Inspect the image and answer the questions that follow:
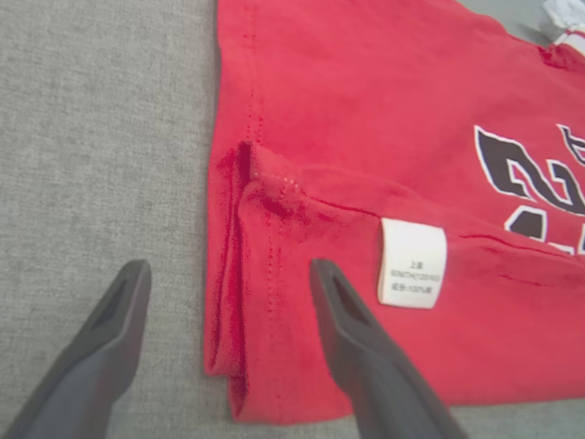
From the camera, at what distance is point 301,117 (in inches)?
6.40

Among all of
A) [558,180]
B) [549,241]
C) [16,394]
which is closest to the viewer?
[16,394]

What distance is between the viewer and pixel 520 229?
193mm

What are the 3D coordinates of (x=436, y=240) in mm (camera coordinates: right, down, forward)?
(52, 8, 159)

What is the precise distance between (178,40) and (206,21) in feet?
0.066

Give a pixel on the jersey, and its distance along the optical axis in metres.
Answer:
(369, 135), 0.180 metres

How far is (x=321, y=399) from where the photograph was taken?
12.7 cm

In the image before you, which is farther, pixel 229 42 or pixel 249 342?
pixel 229 42

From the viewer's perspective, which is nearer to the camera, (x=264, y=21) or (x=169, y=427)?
(x=169, y=427)

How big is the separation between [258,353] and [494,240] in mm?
111

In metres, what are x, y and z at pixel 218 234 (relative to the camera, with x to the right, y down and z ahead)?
(-0.024, 0.005, 0.129)

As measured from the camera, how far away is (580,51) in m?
0.299

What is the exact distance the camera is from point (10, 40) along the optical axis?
0.399ft

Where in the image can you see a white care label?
(412,262)

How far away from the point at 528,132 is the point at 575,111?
65 mm

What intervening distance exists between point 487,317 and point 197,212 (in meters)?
0.120

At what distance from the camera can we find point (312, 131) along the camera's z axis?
16.4cm

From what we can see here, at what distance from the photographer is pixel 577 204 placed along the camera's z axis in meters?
0.226

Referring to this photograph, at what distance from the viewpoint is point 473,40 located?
9.99 inches
